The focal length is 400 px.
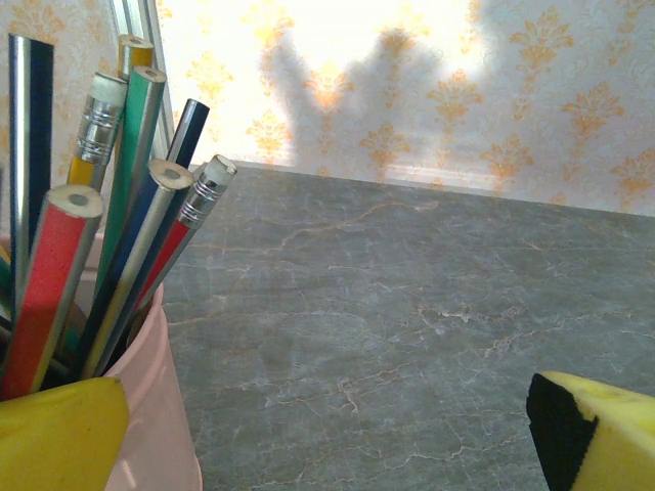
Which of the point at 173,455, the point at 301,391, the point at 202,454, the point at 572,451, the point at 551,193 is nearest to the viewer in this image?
the point at 572,451

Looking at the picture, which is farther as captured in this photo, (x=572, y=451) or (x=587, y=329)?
(x=587, y=329)

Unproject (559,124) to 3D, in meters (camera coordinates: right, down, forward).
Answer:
(0.258, -0.133, 0.435)

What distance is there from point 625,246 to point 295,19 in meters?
0.405

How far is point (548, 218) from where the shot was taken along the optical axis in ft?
1.385

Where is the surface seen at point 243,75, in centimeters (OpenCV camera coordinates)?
(-9.3, -20.2, 47.1)

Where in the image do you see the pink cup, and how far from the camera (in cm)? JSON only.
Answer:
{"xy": [153, 409], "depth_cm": 11.9}

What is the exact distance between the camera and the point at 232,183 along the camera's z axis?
460mm

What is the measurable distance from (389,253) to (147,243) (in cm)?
28.5

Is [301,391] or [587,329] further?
[587,329]

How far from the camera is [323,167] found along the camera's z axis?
511mm

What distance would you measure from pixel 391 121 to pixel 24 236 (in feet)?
1.413

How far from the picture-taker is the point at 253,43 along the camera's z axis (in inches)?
17.74

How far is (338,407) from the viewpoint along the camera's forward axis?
0.221 metres

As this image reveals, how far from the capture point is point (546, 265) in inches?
13.72

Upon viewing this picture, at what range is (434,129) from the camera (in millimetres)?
462

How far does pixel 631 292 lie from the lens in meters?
0.321

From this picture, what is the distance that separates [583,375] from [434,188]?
28.3 cm
